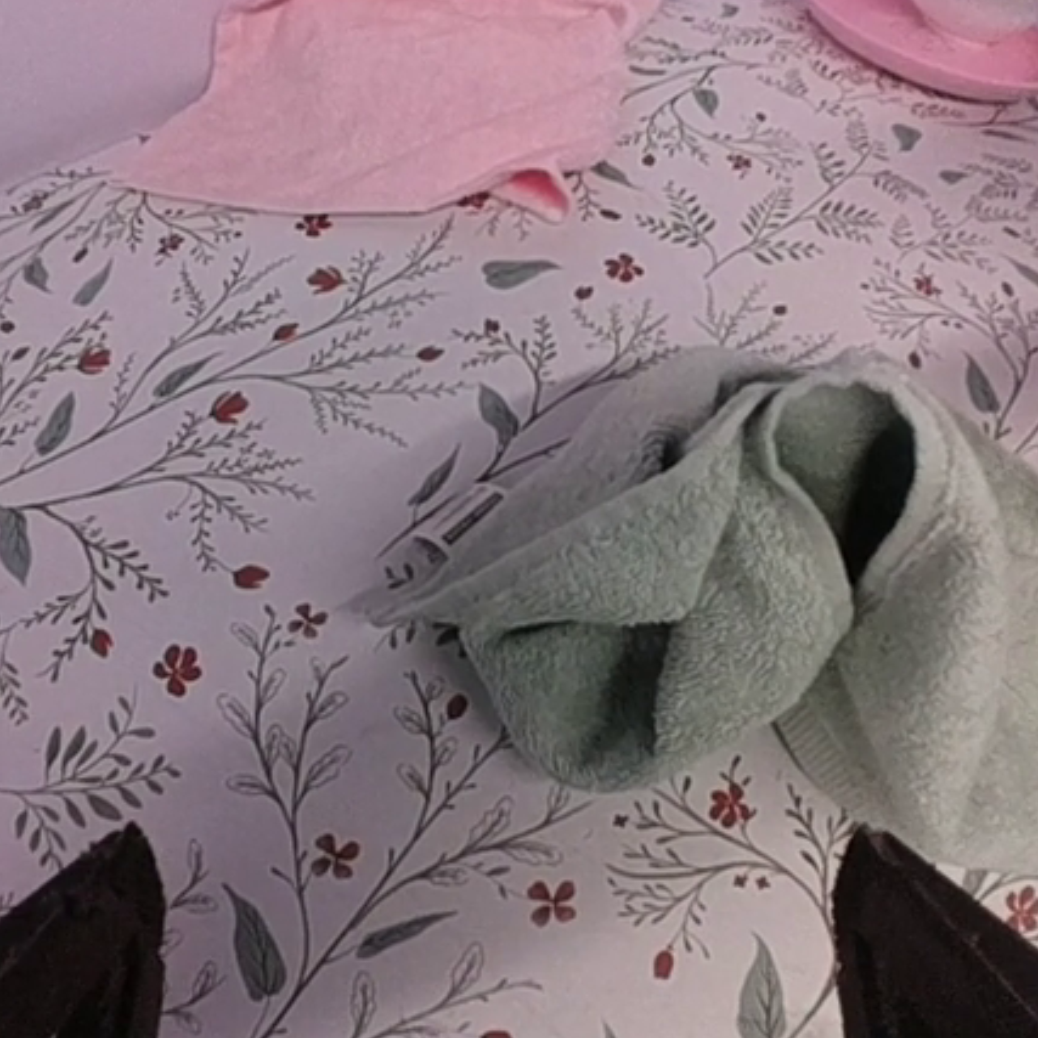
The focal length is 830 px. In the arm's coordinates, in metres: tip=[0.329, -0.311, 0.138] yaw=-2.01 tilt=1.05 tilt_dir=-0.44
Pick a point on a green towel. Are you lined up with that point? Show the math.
Green towel: at (808, 553)
Going straight down, the gripper lands at: (498, 934)
Error right in the picture ≈ 0.064 m
Error up in the picture ≈ 0.069 m
Picture right, in the arm's axes = (cos(yaw), sin(yaw)) = (cos(-2.01), sin(-2.01)) = (-0.425, -0.905)
Picture up, in the arm's axes = (-sin(yaw), cos(yaw)) = (0.905, -0.425)
Move = error right · picture right + error up · picture up = 0.064 · (-0.425, -0.905) + 0.069 · (0.905, -0.425) = (0.035, -0.087) m
Goal = tip + move = (0.329, -0.311) + (0.035, -0.087) = (0.364, -0.398) m
Distance to move = √(0.035² + (-0.087)²) = 0.094 m
Lined up (within 0.02 m)? 0.094 ≥ 0.02, so no
